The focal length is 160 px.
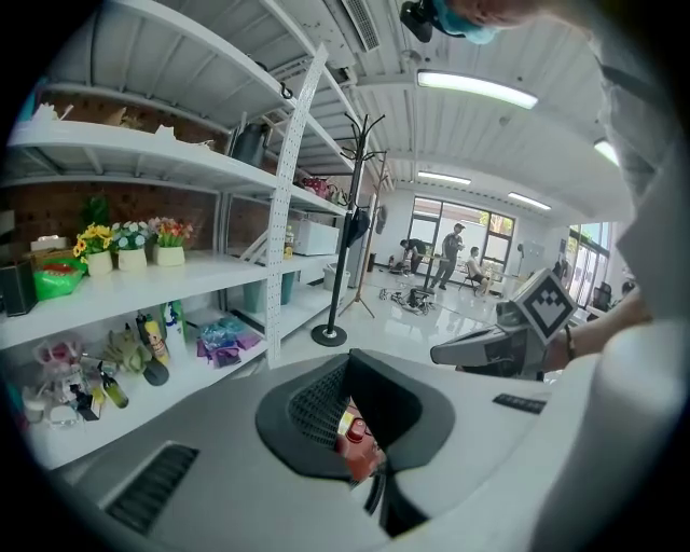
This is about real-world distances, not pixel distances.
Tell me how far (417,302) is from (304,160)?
7.006 feet

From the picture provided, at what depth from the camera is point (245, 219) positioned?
1.158m

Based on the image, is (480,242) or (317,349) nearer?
(317,349)

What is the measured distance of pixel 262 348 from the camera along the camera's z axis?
0.794 meters

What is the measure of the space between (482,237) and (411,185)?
2935 mm

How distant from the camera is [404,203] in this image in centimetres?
483.9

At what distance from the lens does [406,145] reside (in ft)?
8.653

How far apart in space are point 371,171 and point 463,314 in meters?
3.707

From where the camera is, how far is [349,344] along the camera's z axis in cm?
122.6

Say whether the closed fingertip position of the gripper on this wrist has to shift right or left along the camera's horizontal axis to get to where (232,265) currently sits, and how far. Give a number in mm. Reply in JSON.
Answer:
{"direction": "left", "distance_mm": 547}

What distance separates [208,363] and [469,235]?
6.372 m

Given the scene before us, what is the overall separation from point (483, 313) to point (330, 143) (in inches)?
132.36

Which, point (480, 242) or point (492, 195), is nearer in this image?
point (492, 195)

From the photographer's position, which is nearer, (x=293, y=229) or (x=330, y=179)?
(x=293, y=229)

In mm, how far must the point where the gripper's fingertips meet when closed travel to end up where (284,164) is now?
831

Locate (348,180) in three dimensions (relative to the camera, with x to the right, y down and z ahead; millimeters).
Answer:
(5, -1722, 2686)

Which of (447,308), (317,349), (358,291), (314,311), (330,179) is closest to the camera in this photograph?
(317,349)

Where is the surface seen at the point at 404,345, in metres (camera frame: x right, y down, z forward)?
(0.490, 0.609, 1.310)

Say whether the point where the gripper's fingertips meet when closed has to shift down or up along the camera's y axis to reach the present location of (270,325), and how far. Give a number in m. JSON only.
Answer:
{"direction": "down", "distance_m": 0.218}

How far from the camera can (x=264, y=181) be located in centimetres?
57.6

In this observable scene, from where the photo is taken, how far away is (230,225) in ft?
3.429

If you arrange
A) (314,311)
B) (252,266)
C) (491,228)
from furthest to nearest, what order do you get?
(491,228)
(314,311)
(252,266)

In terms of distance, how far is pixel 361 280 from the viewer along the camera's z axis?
1686 mm

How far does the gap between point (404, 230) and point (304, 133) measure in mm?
4702

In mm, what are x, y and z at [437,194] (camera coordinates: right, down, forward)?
(2833, -2602, 4507)

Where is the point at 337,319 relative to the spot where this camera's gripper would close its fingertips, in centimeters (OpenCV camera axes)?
(-11.2, 38.3, 146.4)

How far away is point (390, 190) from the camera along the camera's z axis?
4.622 metres
